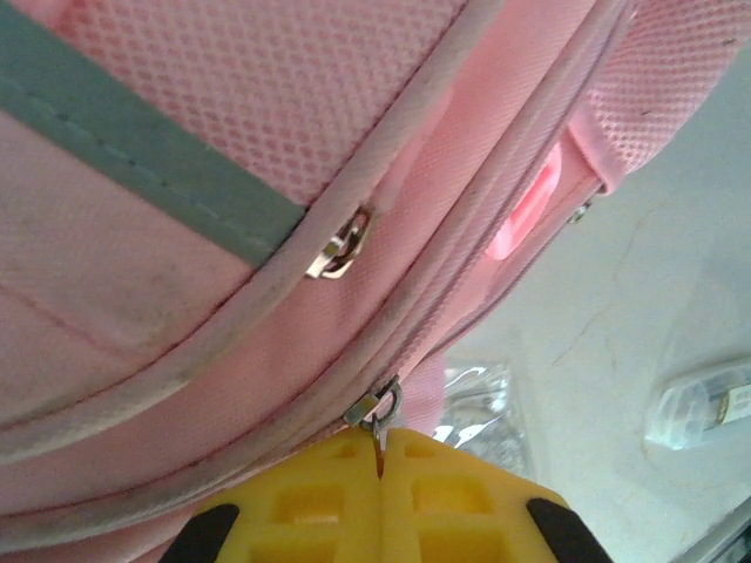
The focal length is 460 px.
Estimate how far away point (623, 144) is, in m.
0.154
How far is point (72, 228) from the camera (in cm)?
6.1
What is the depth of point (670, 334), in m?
0.264
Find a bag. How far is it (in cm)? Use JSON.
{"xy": [259, 196], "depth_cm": 6.6}
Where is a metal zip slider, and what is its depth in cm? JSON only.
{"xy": [343, 249], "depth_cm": 7.7}
